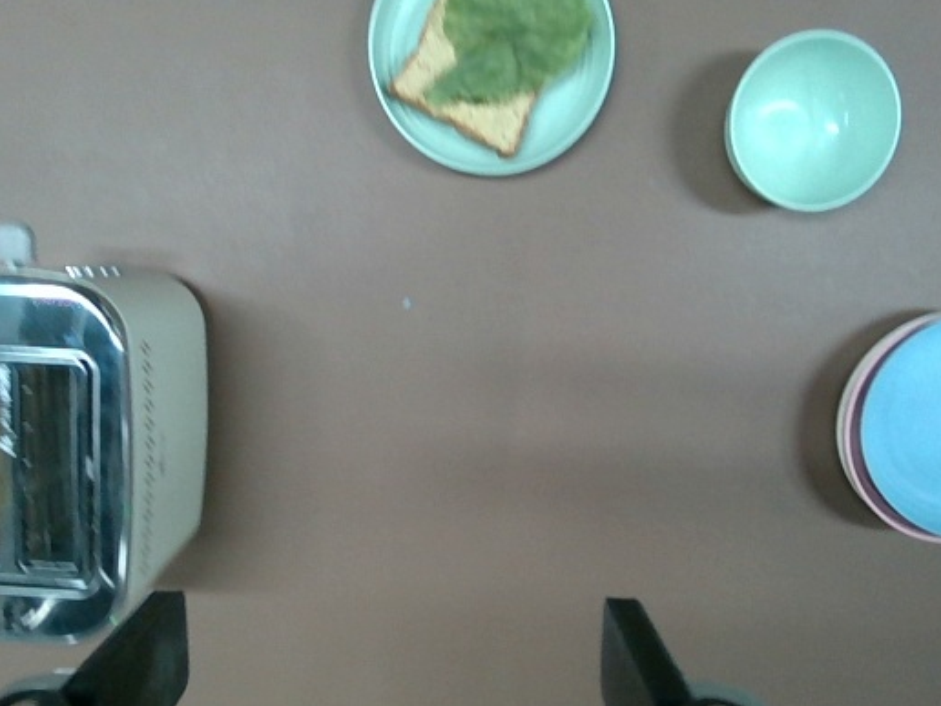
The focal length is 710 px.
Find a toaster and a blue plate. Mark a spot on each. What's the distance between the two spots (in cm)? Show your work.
Toaster: at (88, 356), depth: about 44.3 cm
Blue plate: at (938, 425), depth: about 59.6 cm
Difference in the image plane: about 64.8 cm
Depth difference = 59.6 - 44.3 = 15.3 cm
Straight-line distance = sqrt(difference in the image plane^2 + depth difference^2) = sqrt(64.8^2 + 15.3^2) = 66.6 cm
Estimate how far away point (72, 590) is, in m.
0.464
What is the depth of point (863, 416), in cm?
58.3
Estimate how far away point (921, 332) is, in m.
0.576
